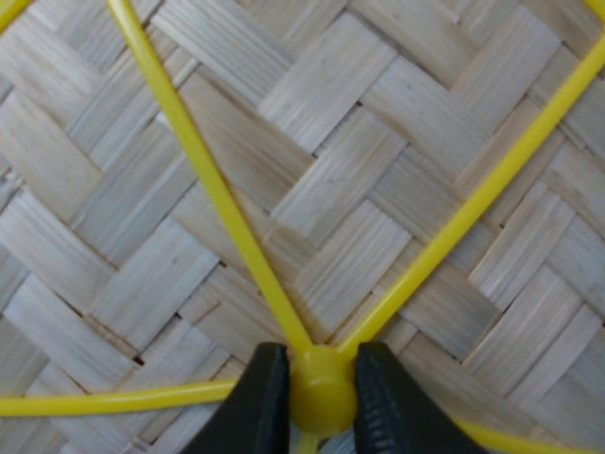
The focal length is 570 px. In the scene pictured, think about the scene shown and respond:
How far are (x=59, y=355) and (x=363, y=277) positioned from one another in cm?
6.0

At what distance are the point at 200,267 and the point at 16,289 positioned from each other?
0.115 feet

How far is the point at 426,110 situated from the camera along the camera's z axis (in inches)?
4.20

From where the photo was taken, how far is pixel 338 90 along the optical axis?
106 mm

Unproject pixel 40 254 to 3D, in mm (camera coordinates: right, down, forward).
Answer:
(-49, 5, 107)

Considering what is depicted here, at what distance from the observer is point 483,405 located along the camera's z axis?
0.11 m

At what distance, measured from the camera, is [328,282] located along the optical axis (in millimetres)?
107

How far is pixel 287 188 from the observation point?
0.349 feet

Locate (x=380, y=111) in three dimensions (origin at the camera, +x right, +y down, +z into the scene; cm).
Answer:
(1.5, -2.1, 10.6)

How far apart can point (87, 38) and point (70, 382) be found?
0.07 meters

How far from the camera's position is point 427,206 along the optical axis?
108 millimetres

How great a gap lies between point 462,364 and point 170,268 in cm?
5.9

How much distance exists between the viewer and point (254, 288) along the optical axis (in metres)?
0.11

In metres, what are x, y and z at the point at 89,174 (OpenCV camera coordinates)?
(-0.039, -0.010, 0.106)

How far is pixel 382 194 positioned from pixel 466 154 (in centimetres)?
1.7

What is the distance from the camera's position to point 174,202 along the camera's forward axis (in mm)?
106

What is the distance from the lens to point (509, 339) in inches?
4.33
